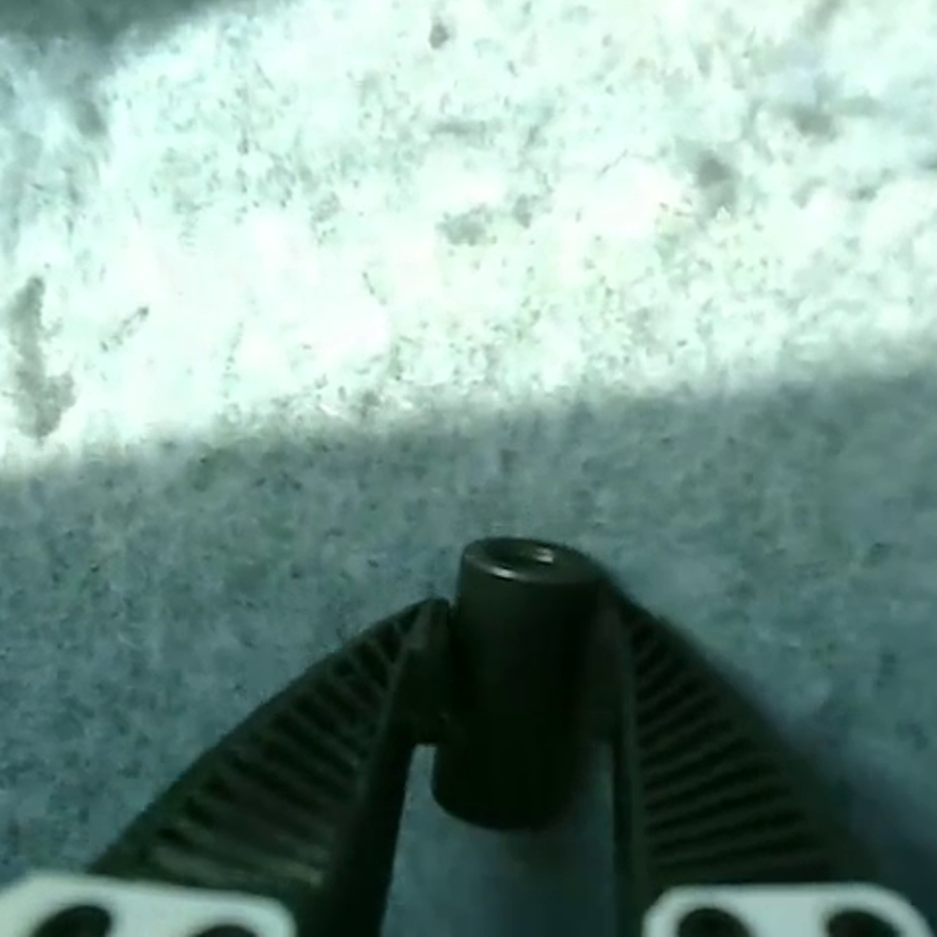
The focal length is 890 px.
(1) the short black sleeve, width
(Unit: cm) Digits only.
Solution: 1.7
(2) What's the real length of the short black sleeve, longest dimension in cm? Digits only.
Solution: 3.9
